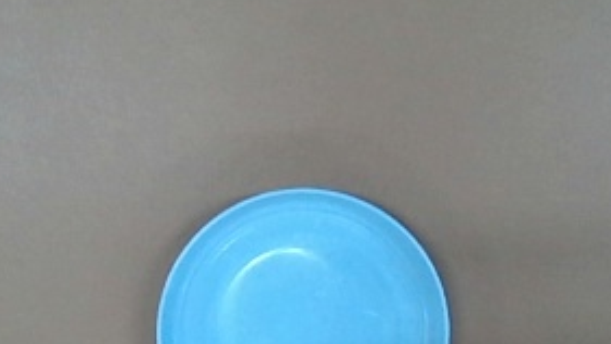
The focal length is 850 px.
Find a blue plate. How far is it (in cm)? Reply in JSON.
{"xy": [305, 329], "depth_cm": 59.6}
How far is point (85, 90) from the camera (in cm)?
57.6
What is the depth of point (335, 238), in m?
0.59
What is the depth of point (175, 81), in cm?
57.6
